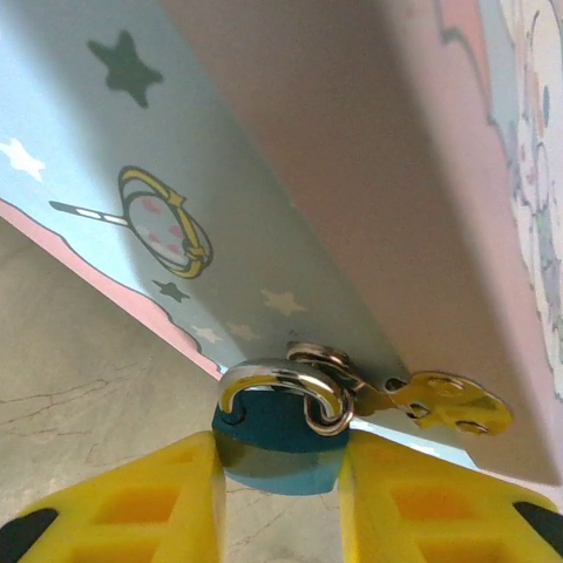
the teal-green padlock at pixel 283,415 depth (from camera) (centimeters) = 8.2
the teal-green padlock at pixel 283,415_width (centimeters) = 2.4
